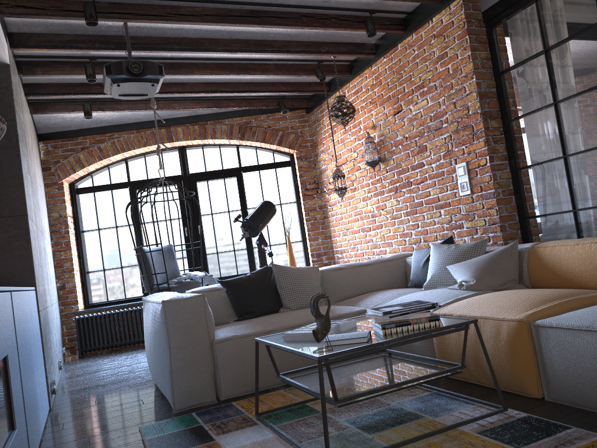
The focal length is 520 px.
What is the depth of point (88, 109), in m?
5.359
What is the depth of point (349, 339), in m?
2.119
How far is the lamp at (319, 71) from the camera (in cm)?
527.4
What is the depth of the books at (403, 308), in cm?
226.9
